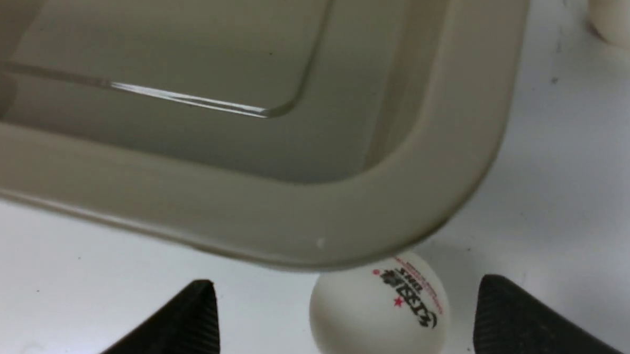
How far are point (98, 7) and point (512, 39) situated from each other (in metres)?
0.202

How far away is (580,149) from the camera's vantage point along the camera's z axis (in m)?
0.172

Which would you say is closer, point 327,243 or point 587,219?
point 327,243

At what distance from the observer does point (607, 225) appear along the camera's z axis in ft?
0.528

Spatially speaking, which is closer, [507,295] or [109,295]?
[507,295]

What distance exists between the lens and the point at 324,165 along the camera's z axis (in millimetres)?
183

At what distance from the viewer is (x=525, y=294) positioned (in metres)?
0.102

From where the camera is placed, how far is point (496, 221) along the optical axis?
16.6 centimetres

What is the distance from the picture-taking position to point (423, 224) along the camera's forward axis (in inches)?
3.01

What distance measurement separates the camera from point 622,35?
0.172 meters

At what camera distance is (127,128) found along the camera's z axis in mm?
199

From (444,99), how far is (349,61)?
123 mm

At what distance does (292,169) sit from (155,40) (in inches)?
3.42

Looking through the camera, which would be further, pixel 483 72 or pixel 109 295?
pixel 109 295

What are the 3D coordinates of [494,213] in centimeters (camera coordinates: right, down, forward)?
(6.3, 1.3, 16.8)

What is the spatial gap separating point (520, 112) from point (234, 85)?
4.43 inches

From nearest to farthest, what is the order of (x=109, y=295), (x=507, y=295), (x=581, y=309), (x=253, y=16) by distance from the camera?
(x=507, y=295), (x=581, y=309), (x=109, y=295), (x=253, y=16)

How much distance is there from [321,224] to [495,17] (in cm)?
4.8

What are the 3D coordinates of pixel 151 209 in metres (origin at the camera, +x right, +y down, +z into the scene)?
(-0.028, 0.006, 0.083)

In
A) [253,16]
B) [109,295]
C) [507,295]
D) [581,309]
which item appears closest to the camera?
[507,295]

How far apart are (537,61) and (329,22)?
0.086m

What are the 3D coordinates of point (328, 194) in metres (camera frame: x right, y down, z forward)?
(0.002, 0.003, 0.080)

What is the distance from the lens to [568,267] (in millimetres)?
158
